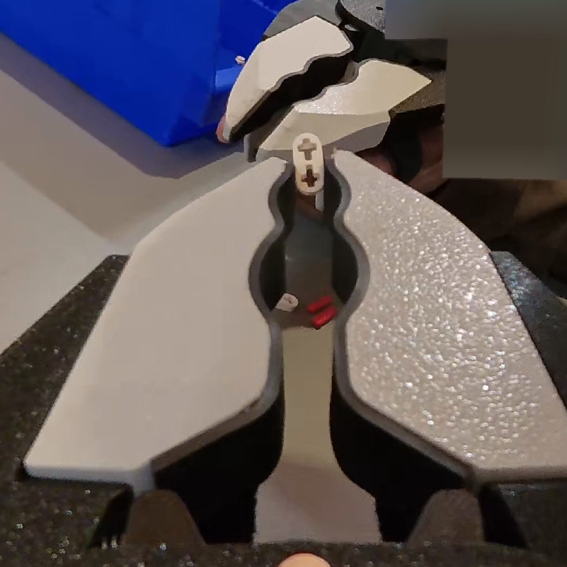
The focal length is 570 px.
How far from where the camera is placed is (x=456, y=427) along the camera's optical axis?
0.230 ft

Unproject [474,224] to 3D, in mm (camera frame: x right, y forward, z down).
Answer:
(120, 348, -39)

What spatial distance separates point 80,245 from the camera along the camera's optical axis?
0.241 meters

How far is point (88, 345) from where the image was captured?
0.082 meters

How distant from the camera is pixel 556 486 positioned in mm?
65

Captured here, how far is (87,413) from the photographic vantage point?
7.4cm

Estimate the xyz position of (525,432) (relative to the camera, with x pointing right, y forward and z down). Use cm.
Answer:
(2.9, 6.9, 1.7)

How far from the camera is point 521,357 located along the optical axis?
0.255 ft

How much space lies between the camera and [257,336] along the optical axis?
83mm

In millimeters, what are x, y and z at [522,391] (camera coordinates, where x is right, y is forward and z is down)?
(31, 74, 13)

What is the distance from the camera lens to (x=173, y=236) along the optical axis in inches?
3.97

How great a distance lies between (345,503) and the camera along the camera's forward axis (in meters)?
0.206
